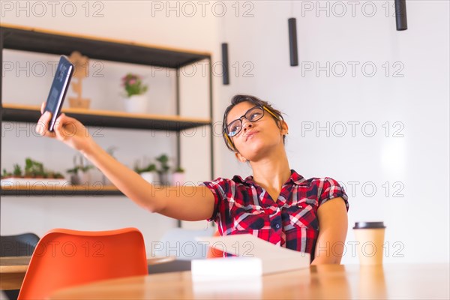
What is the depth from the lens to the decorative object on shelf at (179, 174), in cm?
466.4
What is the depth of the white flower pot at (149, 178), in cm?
454.7
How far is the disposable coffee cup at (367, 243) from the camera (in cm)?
143.1
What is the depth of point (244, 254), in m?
1.212
